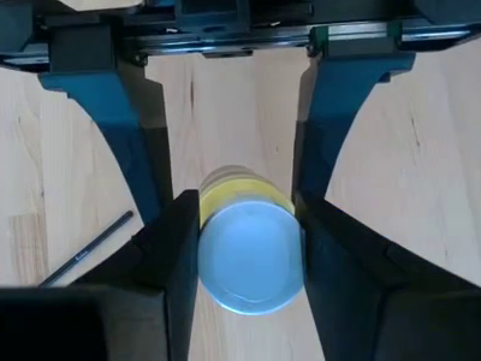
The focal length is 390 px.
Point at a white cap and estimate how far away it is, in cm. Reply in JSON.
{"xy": [249, 247], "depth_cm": 9.0}
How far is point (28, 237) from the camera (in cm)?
32.9
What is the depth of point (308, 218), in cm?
9.2
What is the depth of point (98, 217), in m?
0.321
